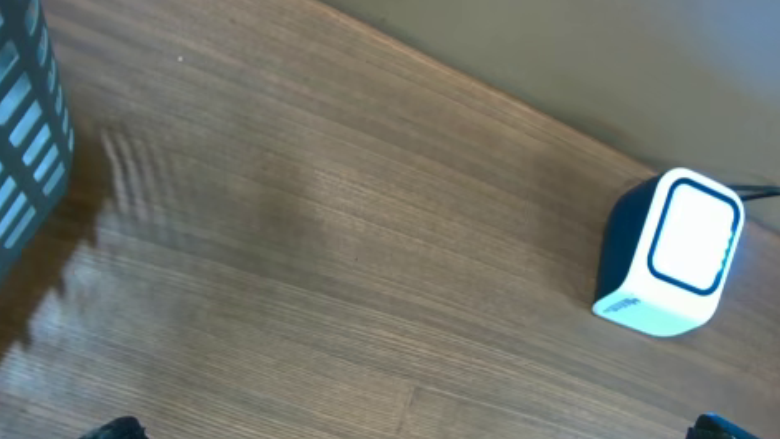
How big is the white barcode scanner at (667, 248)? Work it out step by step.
True size ≈ 13.8 cm
Opposite edges: (641, 330), (693, 173)
Apparent size = √((693 - 641)² + (330 - 173)²) = 165 px
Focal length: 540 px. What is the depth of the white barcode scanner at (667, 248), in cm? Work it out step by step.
Distance from the camera = focal length · true size / apparent size = 540 · 13.8 / 165 = 45.2 cm
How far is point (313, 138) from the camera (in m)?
0.433
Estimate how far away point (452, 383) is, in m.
0.413
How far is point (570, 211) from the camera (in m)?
0.494
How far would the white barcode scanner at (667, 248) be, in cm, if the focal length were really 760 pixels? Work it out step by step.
Distance from the camera = focal length · true size / apparent size = 760 · 13.8 / 165 = 63.6 cm
